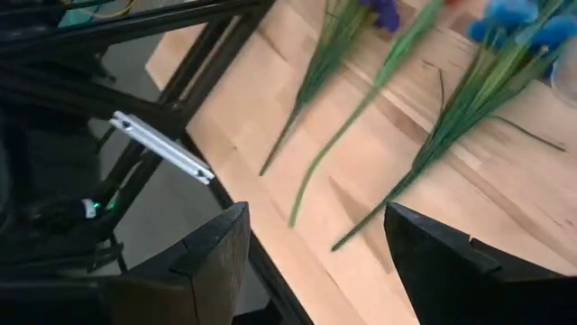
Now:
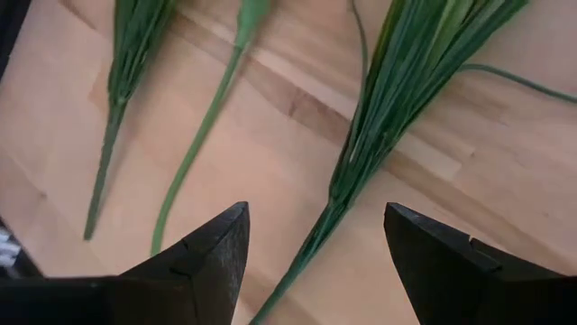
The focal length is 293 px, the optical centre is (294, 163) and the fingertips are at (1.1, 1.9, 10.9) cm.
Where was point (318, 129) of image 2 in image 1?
[410, 134]
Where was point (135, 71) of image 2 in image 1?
[314, 90]
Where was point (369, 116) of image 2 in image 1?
[438, 131]
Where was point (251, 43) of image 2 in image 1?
[380, 85]
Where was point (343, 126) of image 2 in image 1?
[424, 135]
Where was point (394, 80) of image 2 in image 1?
[453, 117]
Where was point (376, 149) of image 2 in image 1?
[438, 148]
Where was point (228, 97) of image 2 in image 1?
[362, 111]
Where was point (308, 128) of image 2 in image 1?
[404, 133]
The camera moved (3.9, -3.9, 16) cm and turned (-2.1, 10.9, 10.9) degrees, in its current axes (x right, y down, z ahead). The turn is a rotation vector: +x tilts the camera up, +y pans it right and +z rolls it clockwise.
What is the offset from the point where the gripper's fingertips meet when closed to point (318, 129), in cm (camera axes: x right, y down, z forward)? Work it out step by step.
Same point in image 1: (410, 134)
Lens distortion: small
Without the rotation = (410, 134) rotated by (2.1, -10.9, -10.9) degrees = (342, 110)
Shift in x = 342 − 318 = 24 px
Pixels from centre = 342 − 294 = 48 px
Depth = (focal length × move right − pixels from centre × move ahead) / shift = (293 × 3.9 − 48 × 16) / 24 = (1142.7 − 768) / 24 = 374.7 / 24 = 15.6 cm
Right of the camera = (x − centre x) × depth / focal length = (318 − 294) × 15.6 / 293 = 1.3 cm
Down from the camera = (y − centre y) × depth / focal length = (129 − 163) × 15.6 / 293 = -1.8 cm
From the fingertips = (right, down, depth) − fingertips = (1.3, -1.8, 15.6) − (1.1, 1.9, 10.9) = (0.2, -3.7, 4.7) cm
Would closing now pinch that exact spot? no
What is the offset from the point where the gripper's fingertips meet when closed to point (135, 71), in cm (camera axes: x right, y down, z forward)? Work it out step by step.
Same point in image 1: (314, 90)
Lens distortion: small
Without the rotation = (314, 90) rotated by (2.1, -10.9, -10.9) degrees = (243, 81)
Shift in x = 243 − 135 = 108 px
Pixels from centre = 243 − 294 = -51 px
Depth = (focal length × move right − pixels from centre × move ahead) / shift = (293 × 3.9 − (-51) × 16) / 108 = (1142.7 − (-816)) / 108 = 1958.7 / 108 = 18.1 cm
Right of the camera = (x − centre x) × depth / focal length = (135 − 294) × 18.1 / 293 = -9.8 cm
Down from the camera = (y − centre y) × depth / focal length = (71 − 163) × 18.1 / 293 = -5.7 cm
From the fingertips = (right, down, depth) − fingertips = (-9.8, -5.7, 18.1) − (1.1, 1.9, 10.9) = (-10.9, -7.6, 7.2) cm
Would closing now pinch that exact spot? no
